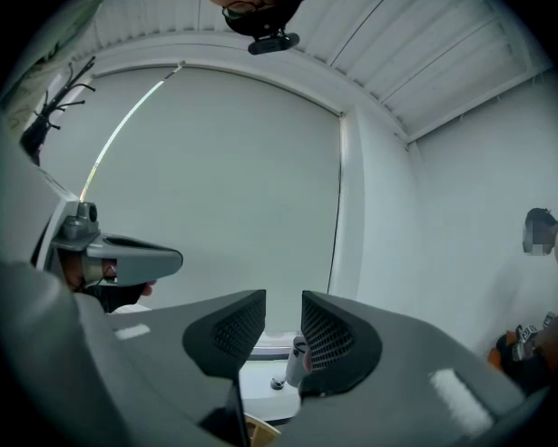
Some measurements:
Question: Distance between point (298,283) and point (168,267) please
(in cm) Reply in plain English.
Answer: The Euclidean distance from point (298,283) to point (168,267) measures 69.1 cm.

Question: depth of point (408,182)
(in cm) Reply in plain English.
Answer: Point (408,182) is at a depth of 96.6 cm.

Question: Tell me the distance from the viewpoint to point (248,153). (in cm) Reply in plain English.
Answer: The estimated depth of point (248,153) from the camera is 74.5 cm.

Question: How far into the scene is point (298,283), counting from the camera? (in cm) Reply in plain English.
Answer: Seen from the camera, point (298,283) lies at a depth of 71.5 cm.

